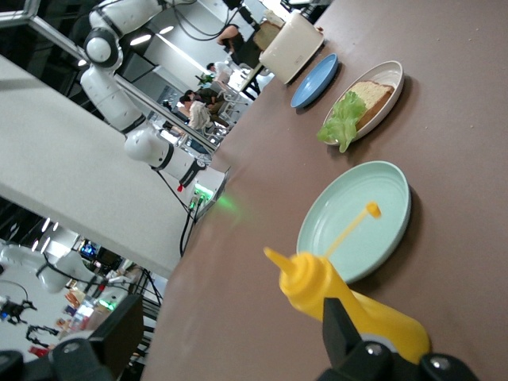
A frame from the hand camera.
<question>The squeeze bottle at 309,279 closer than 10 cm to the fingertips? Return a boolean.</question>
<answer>True</answer>
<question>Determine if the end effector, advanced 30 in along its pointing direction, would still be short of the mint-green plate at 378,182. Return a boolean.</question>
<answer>False</answer>
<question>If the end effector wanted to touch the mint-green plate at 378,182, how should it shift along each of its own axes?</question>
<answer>Right: 19.3 cm, up: 4.0 cm, forward: 29.2 cm.</answer>
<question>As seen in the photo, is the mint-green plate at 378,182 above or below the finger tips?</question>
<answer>Above.</answer>
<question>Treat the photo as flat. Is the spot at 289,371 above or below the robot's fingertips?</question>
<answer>Below.</answer>
